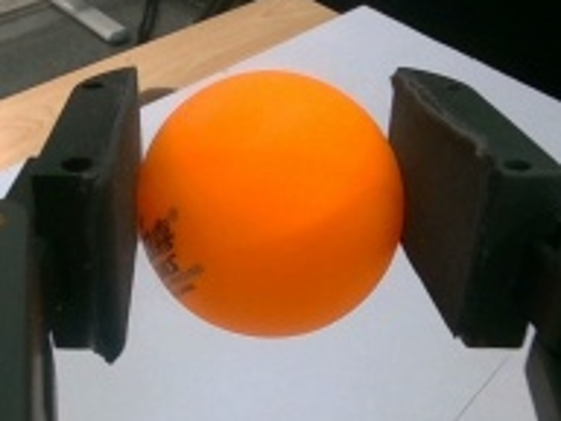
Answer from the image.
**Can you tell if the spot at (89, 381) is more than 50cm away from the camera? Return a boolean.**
false

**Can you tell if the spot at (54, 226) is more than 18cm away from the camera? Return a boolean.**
false

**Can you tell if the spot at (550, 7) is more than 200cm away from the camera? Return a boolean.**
false

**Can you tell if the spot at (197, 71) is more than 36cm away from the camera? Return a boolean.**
true

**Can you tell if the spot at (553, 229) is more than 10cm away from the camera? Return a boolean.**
false

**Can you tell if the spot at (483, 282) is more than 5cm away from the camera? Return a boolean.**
true

